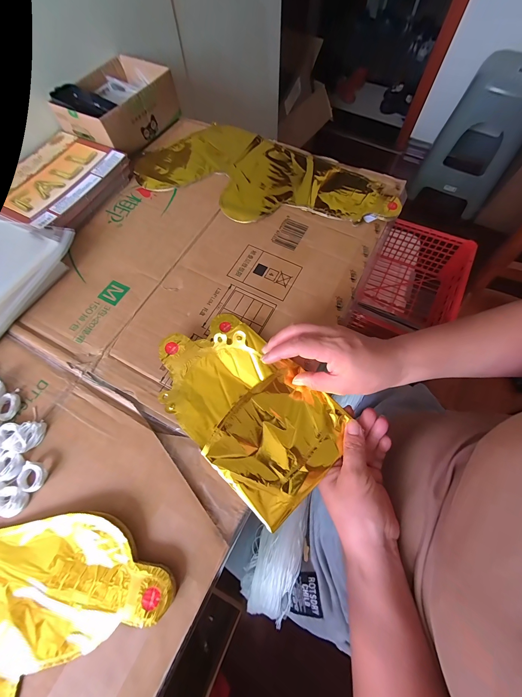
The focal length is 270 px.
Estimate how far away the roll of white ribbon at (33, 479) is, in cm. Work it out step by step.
Edge pixels: (39, 464), (24, 491)
Actual span: about 3.3 cm
Span in the image = sqrt((39 - 24)^2 + (491 - 464)^2) = 31 px
Depth = focal length * actual span / span in the image = 270 * 3.3 / 31 = 28.7 cm
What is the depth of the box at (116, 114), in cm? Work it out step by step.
Edge pixels: (66, 132), (168, 68)
Actual span: about 22.1 cm
Span in the image = sqrt((168 - 66)^2 + (132 - 68)^2) = 120 px
Depth = focal length * actual span / span in the image = 270 * 22.1 / 120 = 49.7 cm
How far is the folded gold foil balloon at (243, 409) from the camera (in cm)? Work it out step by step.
Edge pixels: (169, 335), (317, 484)
Actual span: about 23.8 cm
Span in the image = sqrt((317 - 169)^2 + (484 - 335)^2) = 210 px
Depth = focal length * actual span / span in the image = 270 * 23.8 / 210 = 30.6 cm
